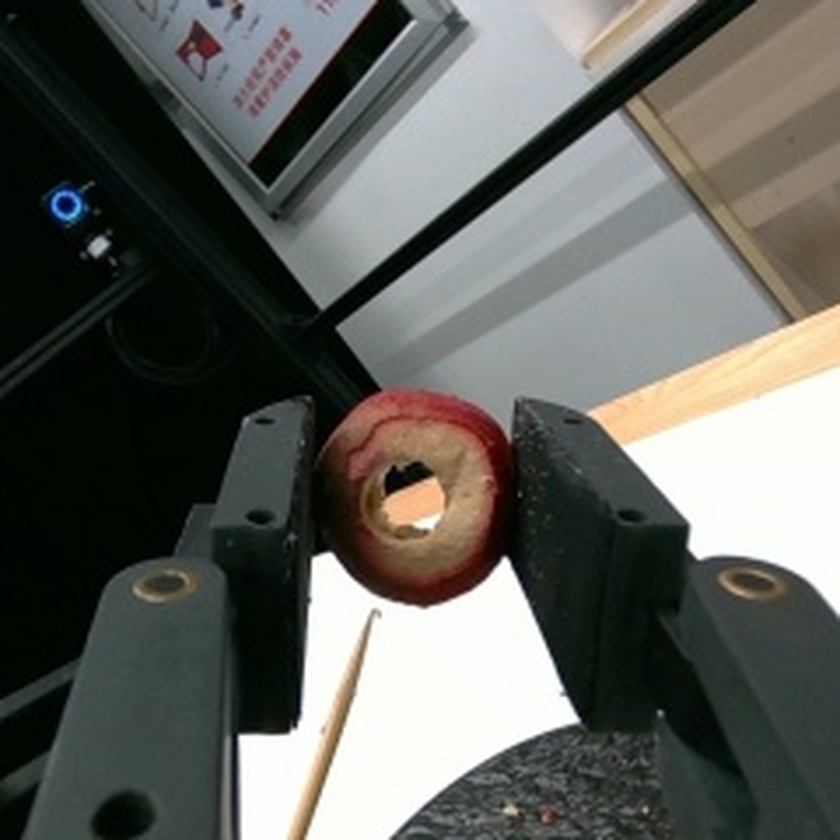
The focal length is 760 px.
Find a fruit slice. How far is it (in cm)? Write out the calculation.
Location: (411, 428)
Endpoints: (414, 390), (414, 603)
Span in the image = 603 - 390 = 213 px
Physical span ≈ 3.1 cm
Depth = focal length × physical span / span in the image = 760 × 3.1 / 213 = 11.1 cm
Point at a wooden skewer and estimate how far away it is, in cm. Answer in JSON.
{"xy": [362, 645], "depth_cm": 46.8}
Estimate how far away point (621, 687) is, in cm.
7.7
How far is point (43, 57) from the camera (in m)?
1.360
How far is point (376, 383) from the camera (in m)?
1.882
